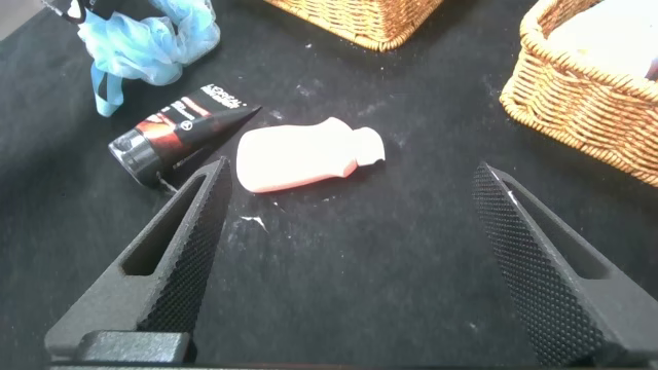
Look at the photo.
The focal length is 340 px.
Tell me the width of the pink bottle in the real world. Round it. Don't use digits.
five centimetres

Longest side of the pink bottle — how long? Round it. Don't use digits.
twelve centimetres

